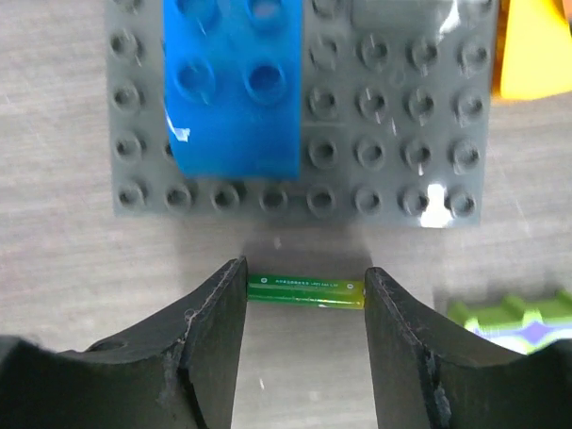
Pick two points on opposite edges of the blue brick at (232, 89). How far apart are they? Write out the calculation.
True size ≈ 3.2 cm
Endpoints: (165, 89), (300, 89)
Apparent size = 300 − 165 = 135 px
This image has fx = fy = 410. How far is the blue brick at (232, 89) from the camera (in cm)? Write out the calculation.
Depth = focal length × true size / apparent size = 410 × 3.2 / 135 = 9.7 cm
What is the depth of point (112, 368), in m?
0.047
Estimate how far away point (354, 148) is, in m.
0.136
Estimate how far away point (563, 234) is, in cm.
15.4
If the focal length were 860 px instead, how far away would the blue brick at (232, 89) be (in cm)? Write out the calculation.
Depth = focal length × true size / apparent size = 860 × 3.2 / 135 = 20.4 cm
